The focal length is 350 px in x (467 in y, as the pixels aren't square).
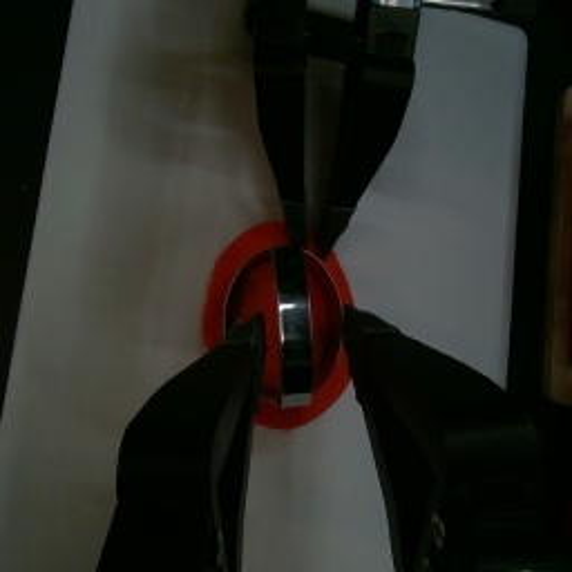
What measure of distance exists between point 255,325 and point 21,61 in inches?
7.83

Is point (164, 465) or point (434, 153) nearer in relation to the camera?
point (164, 465)

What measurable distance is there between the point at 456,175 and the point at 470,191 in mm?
12

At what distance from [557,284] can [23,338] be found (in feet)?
1.046

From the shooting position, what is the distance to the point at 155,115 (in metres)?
0.211

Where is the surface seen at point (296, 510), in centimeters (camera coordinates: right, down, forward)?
(0.7, 9.4, 19.6)

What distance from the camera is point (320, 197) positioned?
0.219 metres

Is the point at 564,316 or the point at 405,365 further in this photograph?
the point at 564,316

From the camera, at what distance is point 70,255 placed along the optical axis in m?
0.198

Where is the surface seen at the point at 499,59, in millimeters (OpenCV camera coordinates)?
(147, -117, 237)

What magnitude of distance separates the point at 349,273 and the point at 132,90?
6.13 inches

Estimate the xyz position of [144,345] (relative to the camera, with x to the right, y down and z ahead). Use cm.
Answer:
(-7.9, 2.5, 19.7)

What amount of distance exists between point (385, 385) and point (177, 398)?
0.057 meters

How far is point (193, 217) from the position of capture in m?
0.207

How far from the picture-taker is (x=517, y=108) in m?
0.234

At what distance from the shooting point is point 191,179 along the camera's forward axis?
20.9cm

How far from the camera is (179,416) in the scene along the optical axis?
0.254 ft

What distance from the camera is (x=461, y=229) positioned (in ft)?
0.729

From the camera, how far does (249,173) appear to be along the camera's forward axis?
0.214 metres

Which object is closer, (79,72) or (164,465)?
(164,465)

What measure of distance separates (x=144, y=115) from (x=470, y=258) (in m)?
0.213
